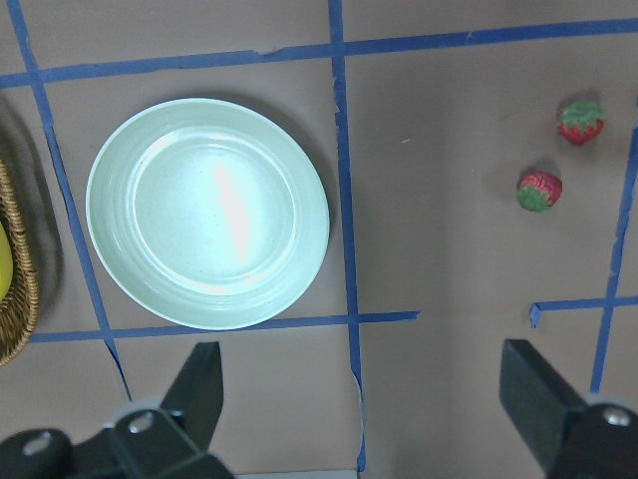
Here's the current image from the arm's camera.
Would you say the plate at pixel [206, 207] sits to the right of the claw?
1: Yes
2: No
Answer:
2
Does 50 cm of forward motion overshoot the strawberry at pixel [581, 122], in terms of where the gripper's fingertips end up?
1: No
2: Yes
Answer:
2
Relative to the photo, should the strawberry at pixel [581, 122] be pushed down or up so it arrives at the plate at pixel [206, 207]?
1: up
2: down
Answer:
2
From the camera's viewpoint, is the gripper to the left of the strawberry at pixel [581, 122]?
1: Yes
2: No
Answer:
1
